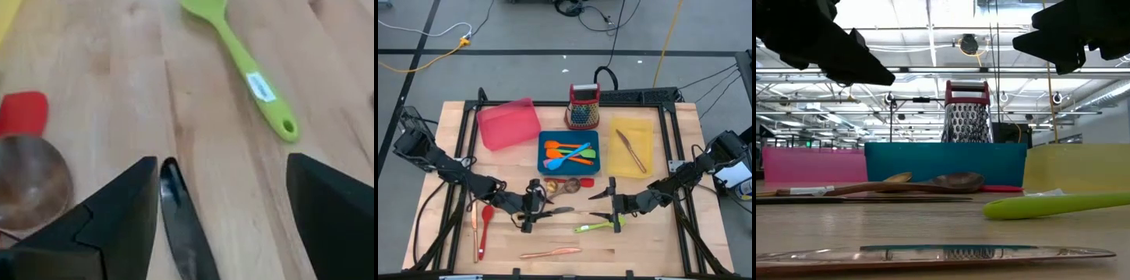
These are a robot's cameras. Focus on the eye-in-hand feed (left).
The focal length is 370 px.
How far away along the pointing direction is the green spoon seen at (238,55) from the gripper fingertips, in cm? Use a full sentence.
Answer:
Ignoring sideways offset, the green spoon seen at (238,55) is ahead of the fingertips along the gripper's axis by 18.6 cm.
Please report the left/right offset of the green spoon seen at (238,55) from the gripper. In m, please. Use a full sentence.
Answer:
The lateral shift required before the jaws line up with the green spoon seen at (238,55) is 0.031 m to the right.
